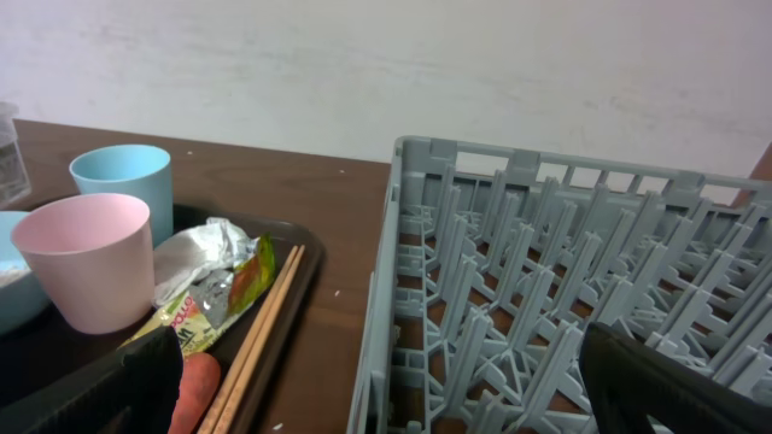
Which side, right or left, should the arm veer to avoid clipping the bowl at (25, 300)?
(A) left
(B) right
-> B
If the photo were read like a map with north at the top, which of the light-blue cup at (127, 169) or the pinkish-white plastic cup at (81, 239) would be further north?
(A) the light-blue cup
(B) the pinkish-white plastic cup
-> A
If a hand at the photo's centre retreats from the pinkish-white plastic cup at (81, 239), does it go right or left?
(A) left
(B) right
-> B
